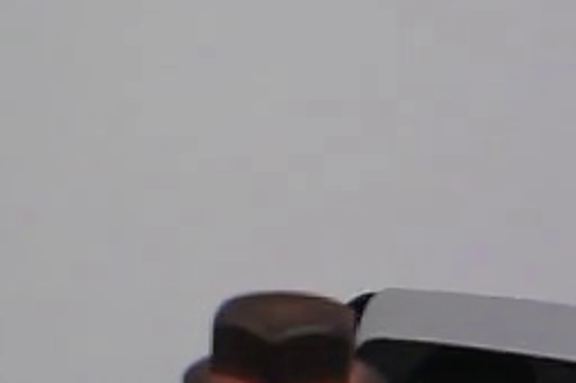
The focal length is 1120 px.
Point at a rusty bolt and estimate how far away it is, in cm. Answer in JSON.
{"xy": [282, 345], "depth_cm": 10.6}
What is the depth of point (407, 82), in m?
0.62
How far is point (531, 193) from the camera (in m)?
0.61
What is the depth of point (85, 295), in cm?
66.3
